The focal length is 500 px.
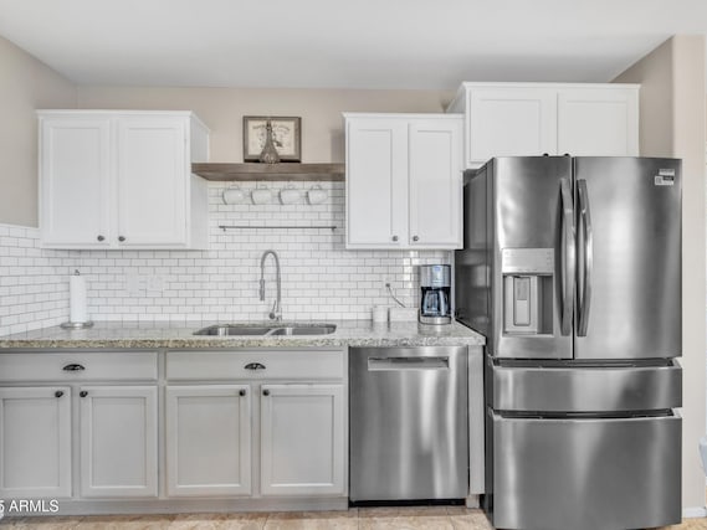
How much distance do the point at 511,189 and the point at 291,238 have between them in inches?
62.1

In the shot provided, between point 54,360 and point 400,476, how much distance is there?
191 cm

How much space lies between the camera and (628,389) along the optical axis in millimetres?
2450

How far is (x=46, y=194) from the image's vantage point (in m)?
3.06

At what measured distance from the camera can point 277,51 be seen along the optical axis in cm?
290

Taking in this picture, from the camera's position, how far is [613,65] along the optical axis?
3.04 metres

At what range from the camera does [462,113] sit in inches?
122

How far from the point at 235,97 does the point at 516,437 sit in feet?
9.07

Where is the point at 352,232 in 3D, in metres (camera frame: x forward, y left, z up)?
(3.06, 0.01, 0.20)

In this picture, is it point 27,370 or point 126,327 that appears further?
point 126,327

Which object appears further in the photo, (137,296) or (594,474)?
(137,296)

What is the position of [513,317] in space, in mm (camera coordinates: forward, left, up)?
(2507, -806, -262)

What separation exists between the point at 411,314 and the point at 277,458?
3.98ft

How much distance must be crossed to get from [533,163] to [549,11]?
0.73 metres

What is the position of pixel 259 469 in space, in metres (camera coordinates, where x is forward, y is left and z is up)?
(2.68, 0.50, -1.08)

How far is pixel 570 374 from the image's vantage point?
245 centimetres

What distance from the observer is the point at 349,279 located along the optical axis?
3465 mm

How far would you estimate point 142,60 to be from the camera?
3055 millimetres

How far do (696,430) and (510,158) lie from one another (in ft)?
5.91

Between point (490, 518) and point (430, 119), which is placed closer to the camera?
point (490, 518)

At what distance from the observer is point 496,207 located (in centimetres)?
249
